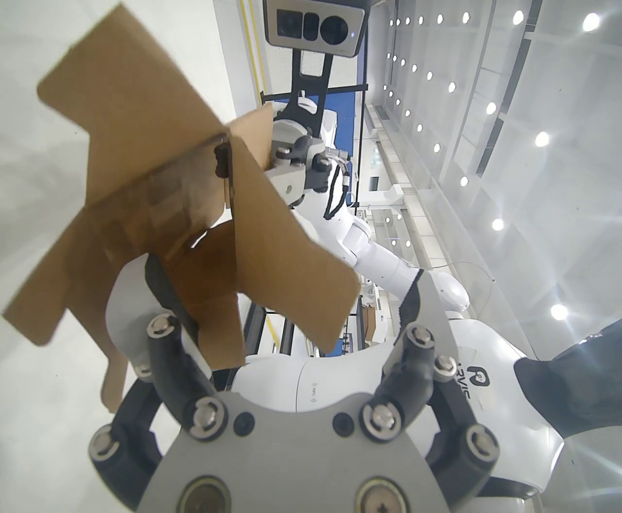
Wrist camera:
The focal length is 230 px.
How far into the scene is point column 536, row 279, counting from the camera? approx. 3.29 m
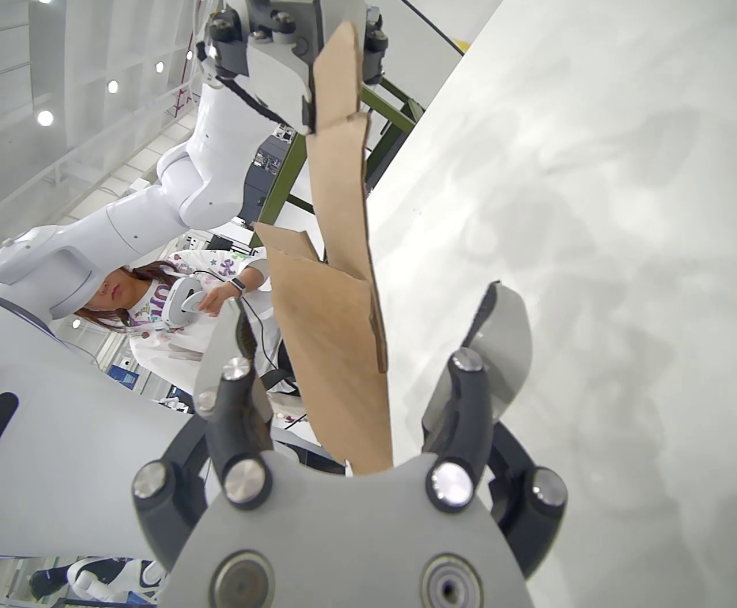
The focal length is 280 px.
How far into the scene is point column 114, row 400, counting from the camera? approx. 0.35 m
